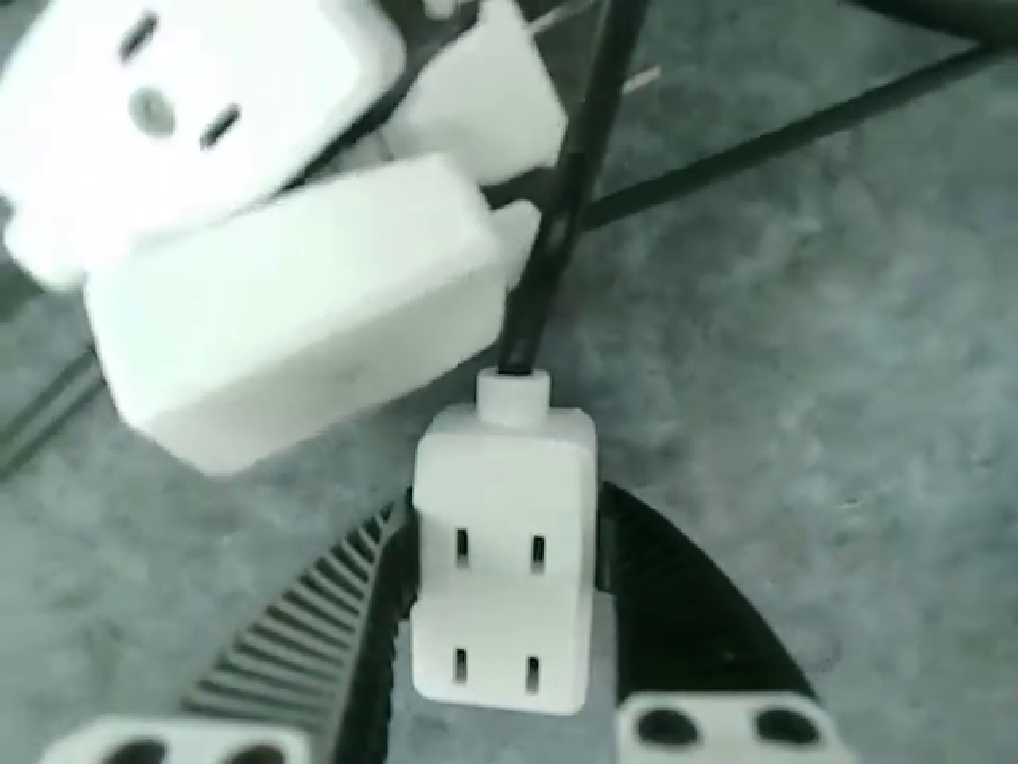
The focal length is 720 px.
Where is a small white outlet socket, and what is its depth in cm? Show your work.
Pixel: (506, 597)
Endpoints: (418, 538), (596, 544)
Apparent size = sqrt((596 - 418)^2 + (544 - 538)^2) = 178 px
Real size: about 2.8 cm
Distance from the camera = focal length * real size / apparent size = 720 * 2.8 / 178 = 11.3 cm
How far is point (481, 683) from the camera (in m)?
0.12
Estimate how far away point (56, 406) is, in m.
0.13
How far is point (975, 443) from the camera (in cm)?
14.2
